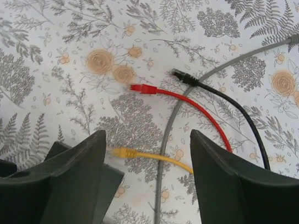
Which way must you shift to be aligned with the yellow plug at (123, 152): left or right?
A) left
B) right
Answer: A
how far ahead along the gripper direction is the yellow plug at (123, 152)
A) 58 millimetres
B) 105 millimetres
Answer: A
